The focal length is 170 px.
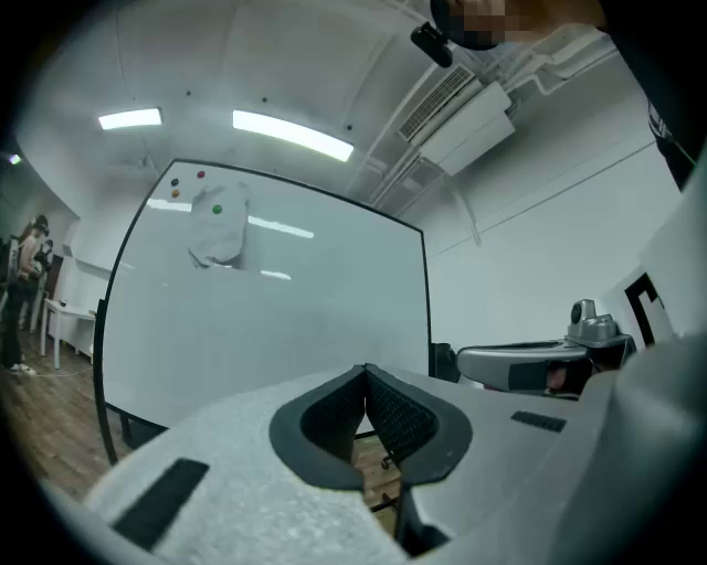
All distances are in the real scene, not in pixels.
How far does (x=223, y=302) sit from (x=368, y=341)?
481 mm

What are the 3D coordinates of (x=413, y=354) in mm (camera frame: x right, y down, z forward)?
(229, 309, 653)

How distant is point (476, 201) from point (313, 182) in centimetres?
211.5

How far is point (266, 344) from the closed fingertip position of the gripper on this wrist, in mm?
441

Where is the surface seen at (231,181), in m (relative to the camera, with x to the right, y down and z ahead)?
(-0.465, -0.366, 0.467)

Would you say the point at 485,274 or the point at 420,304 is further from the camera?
the point at 485,274

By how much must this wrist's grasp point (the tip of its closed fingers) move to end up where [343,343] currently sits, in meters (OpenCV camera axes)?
(-0.062, 0.154, 0.424)

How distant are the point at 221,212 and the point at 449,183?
2.132 metres

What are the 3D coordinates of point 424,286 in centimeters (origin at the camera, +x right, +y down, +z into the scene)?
(31.4, 2.3, 77.0)

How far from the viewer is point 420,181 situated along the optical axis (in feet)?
6.396

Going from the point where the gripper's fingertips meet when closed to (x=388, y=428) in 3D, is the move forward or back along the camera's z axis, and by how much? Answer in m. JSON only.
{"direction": "back", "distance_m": 0.036}

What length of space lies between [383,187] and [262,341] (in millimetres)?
2264

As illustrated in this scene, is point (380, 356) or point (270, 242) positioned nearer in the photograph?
point (270, 242)

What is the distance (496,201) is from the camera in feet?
4.111

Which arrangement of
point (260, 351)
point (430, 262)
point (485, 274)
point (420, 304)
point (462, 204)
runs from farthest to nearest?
point (430, 262), point (462, 204), point (485, 274), point (420, 304), point (260, 351)

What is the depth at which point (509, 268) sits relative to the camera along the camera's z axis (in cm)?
112.7

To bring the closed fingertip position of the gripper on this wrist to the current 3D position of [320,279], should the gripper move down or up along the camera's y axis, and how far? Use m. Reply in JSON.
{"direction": "up", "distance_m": 0.060}

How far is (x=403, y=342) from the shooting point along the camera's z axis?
0.643m

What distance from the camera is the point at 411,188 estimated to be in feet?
6.672

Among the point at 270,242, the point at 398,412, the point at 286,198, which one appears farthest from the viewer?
the point at 286,198

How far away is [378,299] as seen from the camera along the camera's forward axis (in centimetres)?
63.5

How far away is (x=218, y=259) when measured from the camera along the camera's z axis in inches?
15.90

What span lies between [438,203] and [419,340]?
74.07 inches

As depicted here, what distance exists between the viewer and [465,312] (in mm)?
1438

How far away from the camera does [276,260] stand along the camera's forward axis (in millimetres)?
498

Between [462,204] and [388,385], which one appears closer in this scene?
[388,385]

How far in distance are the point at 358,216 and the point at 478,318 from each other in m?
1.400
